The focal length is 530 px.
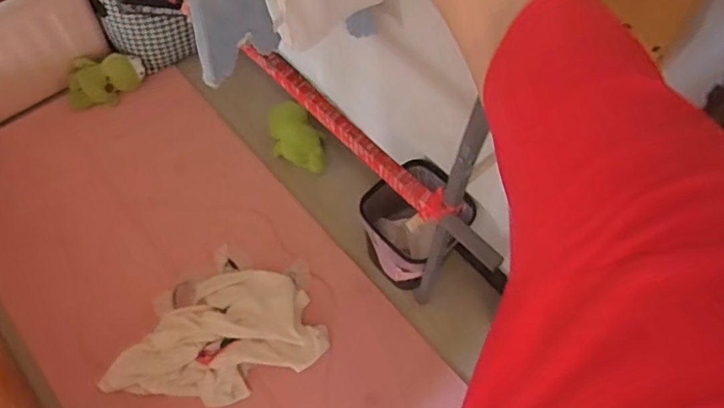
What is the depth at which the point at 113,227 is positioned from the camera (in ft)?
5.00

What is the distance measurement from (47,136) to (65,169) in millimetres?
135

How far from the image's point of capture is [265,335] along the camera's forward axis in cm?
133.0

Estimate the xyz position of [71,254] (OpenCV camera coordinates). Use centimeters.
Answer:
(-80.4, 14.0, 147.2)

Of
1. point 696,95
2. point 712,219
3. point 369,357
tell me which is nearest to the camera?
point 712,219

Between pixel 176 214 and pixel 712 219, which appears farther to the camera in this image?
pixel 176 214

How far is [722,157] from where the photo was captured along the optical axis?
0.716 feet

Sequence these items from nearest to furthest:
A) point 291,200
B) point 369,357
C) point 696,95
point 696,95
point 369,357
point 291,200

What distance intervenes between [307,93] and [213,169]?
2.171ft

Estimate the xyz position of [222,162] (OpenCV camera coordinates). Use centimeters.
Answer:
(-41.7, -12.5, 159.2)

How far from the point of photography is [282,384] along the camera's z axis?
1312 millimetres

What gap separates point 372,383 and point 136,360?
23.07 inches

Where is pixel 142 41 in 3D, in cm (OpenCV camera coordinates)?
(-68.2, -50.4, 165.3)

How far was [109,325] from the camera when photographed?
1367 millimetres

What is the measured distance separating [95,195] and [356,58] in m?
0.87

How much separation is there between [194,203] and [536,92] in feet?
4.59

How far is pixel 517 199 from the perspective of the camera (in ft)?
0.93

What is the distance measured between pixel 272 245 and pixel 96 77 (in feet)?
2.52

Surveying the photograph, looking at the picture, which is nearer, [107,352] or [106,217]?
[107,352]

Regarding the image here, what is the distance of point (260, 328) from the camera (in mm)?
1335

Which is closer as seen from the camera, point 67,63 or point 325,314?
point 325,314

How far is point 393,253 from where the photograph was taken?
126.7 centimetres

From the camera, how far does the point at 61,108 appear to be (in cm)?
167.1
